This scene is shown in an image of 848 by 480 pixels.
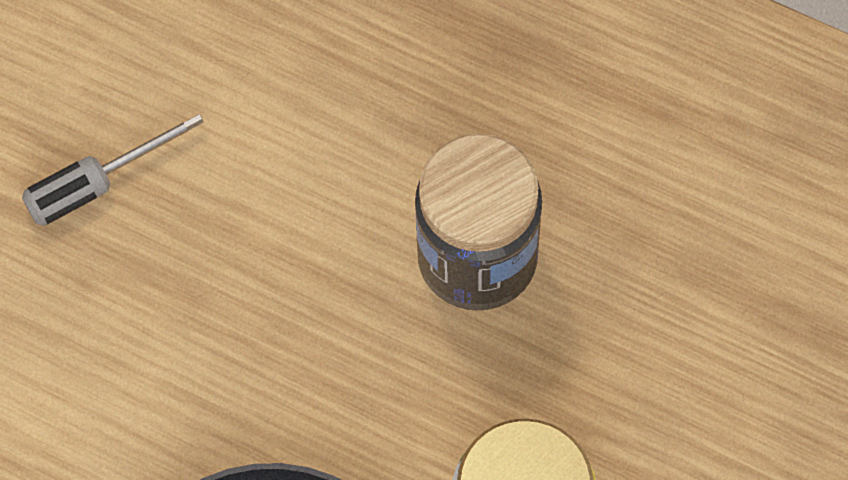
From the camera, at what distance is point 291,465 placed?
48.64 inches

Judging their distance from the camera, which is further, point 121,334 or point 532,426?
point 121,334

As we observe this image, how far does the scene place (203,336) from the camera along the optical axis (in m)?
1.30

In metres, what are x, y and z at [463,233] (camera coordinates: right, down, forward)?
(0.020, -0.003, 1.212)

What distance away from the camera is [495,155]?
122.7cm

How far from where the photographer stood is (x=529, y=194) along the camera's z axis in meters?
1.22

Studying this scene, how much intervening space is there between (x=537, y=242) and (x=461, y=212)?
6.5 centimetres

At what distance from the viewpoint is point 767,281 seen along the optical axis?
1307 millimetres

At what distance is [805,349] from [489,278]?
0.580 feet

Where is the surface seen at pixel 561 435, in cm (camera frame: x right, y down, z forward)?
(6.5, 9.2, 116.0)

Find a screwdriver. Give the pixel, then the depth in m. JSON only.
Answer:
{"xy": [87, 179], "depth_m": 1.310}

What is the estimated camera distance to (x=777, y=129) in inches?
52.71

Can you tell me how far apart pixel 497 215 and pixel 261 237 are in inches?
6.42

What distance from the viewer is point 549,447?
1158 mm

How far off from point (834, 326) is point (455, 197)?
0.23 metres

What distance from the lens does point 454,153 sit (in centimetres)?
122.7

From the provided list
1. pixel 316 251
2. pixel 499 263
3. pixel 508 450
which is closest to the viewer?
pixel 508 450

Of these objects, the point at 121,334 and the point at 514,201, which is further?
the point at 121,334
